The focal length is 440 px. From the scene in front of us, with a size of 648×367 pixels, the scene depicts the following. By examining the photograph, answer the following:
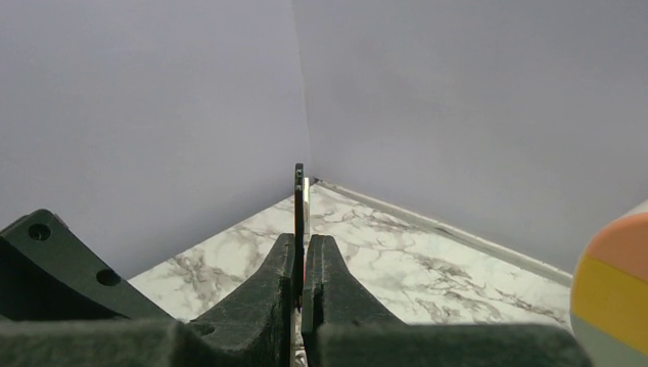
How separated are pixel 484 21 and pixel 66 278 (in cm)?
61.8

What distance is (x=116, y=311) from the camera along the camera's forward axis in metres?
0.169

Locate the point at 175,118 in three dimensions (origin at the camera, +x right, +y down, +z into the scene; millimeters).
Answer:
(-263, -116, 788)

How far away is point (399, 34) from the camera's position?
2.420 feet

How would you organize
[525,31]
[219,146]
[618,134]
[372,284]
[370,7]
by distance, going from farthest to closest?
1. [219,146]
2. [370,7]
3. [372,284]
4. [525,31]
5. [618,134]

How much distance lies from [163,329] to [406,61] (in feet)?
2.497

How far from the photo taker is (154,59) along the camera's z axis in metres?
0.737

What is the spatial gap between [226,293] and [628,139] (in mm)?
604

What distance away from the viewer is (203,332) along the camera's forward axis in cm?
7.1

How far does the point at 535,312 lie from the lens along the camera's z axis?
61.4 centimetres

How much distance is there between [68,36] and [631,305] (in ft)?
2.551

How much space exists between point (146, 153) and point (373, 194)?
0.452 metres

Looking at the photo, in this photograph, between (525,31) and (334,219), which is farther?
(334,219)

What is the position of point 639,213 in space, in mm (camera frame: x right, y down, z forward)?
(290, 27, 401)

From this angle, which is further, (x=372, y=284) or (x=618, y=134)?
(x=372, y=284)

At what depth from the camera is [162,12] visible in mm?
725

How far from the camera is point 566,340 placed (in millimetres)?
33

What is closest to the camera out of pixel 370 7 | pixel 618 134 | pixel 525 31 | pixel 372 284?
pixel 618 134

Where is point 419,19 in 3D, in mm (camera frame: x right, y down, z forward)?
(151, -258, 700)

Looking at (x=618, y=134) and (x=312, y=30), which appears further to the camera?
(x=312, y=30)

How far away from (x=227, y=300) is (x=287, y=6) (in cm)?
89.0

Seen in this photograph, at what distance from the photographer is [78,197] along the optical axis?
706 mm

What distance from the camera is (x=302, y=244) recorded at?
5.26 inches
